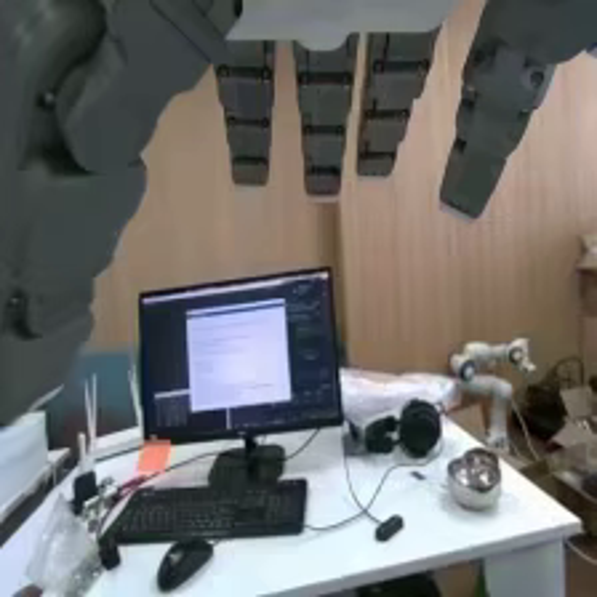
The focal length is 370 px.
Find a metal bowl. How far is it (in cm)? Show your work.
Location: (475, 478)
Opposite edges: (474, 449), (474, 507)
Span in the image = 507 - 449 = 58 px
Real span: about 12.2 cm
Distance = focal length * real span / span in the image = 370 * 12.2 / 58 = 77.8 cm
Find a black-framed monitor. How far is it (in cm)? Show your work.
Location: (246, 358)
Opposite edges: (143, 384), (337, 369)
Span in the image = sqrt((337 - 143)^2 + (384 - 369)^2) = 195 px
Real span: about 53.1 cm
Distance = focal length * real span / span in the image = 370 * 53.1 / 195 = 100.8 cm
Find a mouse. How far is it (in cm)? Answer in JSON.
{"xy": [182, 561], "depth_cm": 66.9}
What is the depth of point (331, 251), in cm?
273.7
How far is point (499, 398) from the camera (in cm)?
249.4
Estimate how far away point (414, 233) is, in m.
2.699
